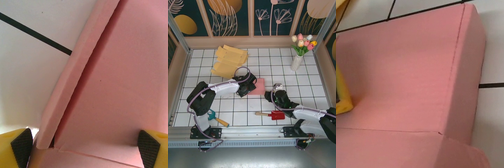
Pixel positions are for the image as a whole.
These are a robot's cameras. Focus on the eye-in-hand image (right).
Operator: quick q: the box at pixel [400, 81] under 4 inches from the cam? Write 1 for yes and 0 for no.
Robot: 0
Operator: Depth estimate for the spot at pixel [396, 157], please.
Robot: 5.6 inches
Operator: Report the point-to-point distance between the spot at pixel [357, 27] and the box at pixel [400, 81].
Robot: 7.4 inches
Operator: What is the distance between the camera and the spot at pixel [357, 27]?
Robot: 13.2 inches
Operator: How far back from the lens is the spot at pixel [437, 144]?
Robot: 5.3 inches
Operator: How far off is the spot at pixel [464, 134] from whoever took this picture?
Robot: 6.3 inches
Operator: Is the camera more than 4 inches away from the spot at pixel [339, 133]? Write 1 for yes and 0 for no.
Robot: 1
